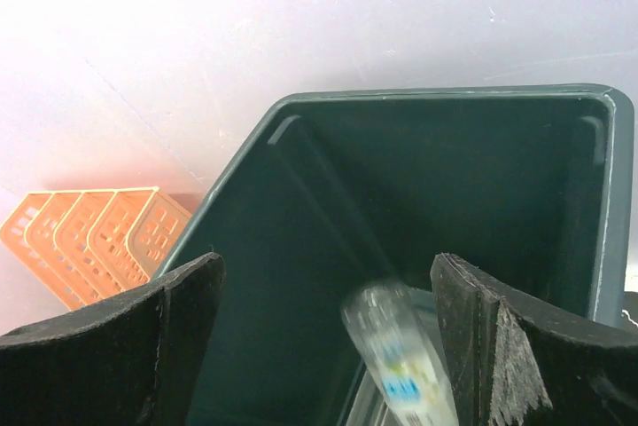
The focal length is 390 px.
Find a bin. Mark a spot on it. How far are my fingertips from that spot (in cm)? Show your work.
Where the fingertips would meet: at (326, 261), depth ≈ 14.9 cm
Bin: at (374, 179), depth ≈ 38.4 cm
Ahead = object depth - fingertip depth = 38.4 - 14.9 = 23.5 cm
Right of the fingertips ≈ 3.5 cm
Down from the fingertips ≈ -5.4 cm
Distance = √(ahead² + right² + down²) = √(23.5² + 3.5² + (-5.4)²) = 24.4 cm
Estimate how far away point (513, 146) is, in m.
0.28
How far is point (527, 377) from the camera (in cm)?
7.5
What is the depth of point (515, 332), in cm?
8.0
